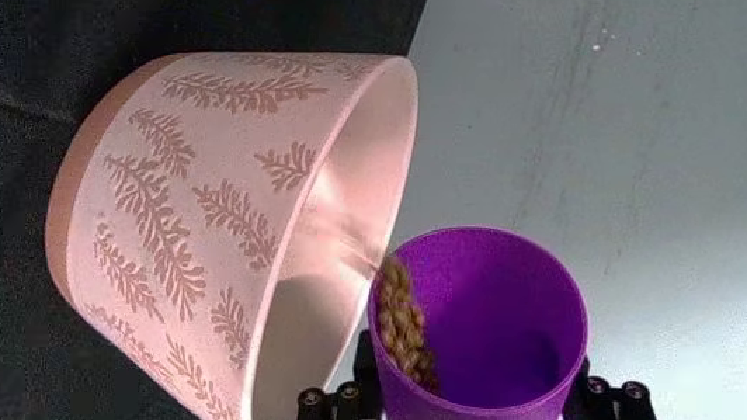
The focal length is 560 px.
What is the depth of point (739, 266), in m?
0.72
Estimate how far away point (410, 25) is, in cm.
48.4
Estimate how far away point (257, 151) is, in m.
0.14
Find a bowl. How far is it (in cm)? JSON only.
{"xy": [235, 231], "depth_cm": 13.1}
